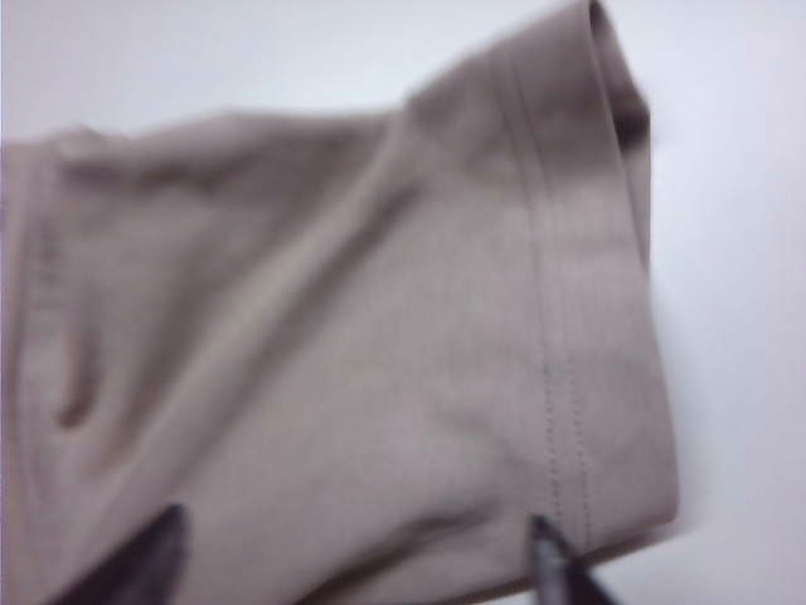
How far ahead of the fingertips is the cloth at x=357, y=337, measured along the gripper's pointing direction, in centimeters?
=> 7 centimeters more.
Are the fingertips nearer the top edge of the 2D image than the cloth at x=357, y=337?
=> No.
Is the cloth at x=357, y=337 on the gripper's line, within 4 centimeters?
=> Yes
